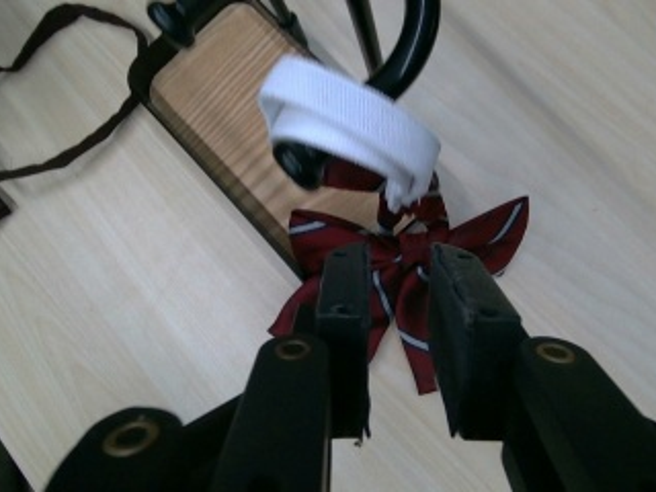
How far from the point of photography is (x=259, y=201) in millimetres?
289

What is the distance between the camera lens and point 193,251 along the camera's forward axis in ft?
0.992

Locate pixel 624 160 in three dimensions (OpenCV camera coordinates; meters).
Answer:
(0.182, -0.052, 0.262)

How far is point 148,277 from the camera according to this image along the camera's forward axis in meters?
0.306

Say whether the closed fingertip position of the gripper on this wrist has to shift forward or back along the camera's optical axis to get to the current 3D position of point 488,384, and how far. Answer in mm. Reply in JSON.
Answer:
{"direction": "back", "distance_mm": 39}

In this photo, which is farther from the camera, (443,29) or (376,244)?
(443,29)

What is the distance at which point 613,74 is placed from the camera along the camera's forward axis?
0.268m

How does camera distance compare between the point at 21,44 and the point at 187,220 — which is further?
the point at 21,44

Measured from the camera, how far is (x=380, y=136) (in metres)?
0.090

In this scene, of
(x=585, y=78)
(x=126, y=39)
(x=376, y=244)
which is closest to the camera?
(x=376, y=244)

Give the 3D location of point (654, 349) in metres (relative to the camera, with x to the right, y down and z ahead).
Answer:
(0.192, 0.061, 0.248)

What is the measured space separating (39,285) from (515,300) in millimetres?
317

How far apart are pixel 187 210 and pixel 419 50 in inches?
9.49

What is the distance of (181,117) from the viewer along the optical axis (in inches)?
11.96

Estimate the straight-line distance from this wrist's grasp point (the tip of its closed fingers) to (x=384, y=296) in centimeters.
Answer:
15.0

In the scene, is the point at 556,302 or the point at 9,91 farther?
the point at 9,91

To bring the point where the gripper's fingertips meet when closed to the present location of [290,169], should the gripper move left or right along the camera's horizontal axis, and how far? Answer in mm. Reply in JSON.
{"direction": "left", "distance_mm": 23}

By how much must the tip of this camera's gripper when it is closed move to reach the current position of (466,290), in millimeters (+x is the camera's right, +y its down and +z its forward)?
(10, 2, -32)

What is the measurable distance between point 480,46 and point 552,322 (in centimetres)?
18.2

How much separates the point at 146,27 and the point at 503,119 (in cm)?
25.6

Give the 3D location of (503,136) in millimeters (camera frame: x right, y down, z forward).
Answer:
(111, -70, 276)

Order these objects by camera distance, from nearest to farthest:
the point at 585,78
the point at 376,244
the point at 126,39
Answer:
the point at 376,244, the point at 585,78, the point at 126,39

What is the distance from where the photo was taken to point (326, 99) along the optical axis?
0.090 metres

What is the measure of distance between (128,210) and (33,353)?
116mm

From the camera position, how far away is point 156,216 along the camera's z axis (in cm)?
30.9

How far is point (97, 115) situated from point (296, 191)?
158 millimetres

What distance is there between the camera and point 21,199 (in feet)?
1.074
